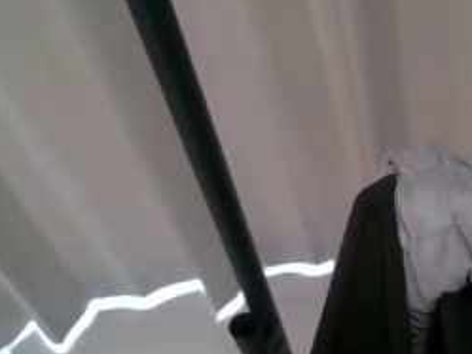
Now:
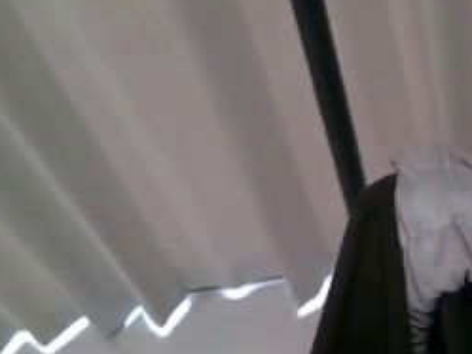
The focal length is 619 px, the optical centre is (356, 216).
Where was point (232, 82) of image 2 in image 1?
[127, 67]
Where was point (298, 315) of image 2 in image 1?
[216, 320]
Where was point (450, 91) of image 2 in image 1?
[369, 82]
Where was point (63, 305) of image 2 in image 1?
out of view
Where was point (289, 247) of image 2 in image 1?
[200, 248]
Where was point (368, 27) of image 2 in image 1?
[279, 10]
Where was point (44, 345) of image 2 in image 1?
out of view
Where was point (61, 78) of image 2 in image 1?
out of view
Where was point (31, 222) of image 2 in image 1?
out of view
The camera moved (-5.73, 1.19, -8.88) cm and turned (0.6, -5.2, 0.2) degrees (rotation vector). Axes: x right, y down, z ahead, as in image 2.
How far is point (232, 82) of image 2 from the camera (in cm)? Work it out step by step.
In image 1: (127, 67)
Lens distortion: small
Without the rotation = (127, 67) rotated by (-0.6, 5.2, -0.2) degrees = (189, 79)
Parallax in x = 189 - 232 = -43 px
Pixels from centre = 189 - 356 = -167 px
Depth = (focal length · move right - pixels from centre · move ahead) / parallax = (619 · (-5.73) - (-167) · (-8.88)) / (-43) = (-3546.87 - 1482.96) / (-43) = -5029.83 / (-43) = 117.0 cm
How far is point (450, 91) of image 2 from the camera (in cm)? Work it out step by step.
In image 1: (369, 82)
Lens distortion: small
Without the rotation = (369, 82) rotated by (-0.6, 5.2, -0.2) degrees = (425, 88)
Parallax in x = 425 - 450 = -25 px
Pixels from centre = 425 - 356 = 69 px
Depth = (focal length · move right - pixels from centre · move ahead) / parallax = (619 · (-5.73) - 69 · (-8.88)) / (-25) = (-3546.87 - (-612.72)) / (-25) = -2934.15 / (-25) = 117.4 cm
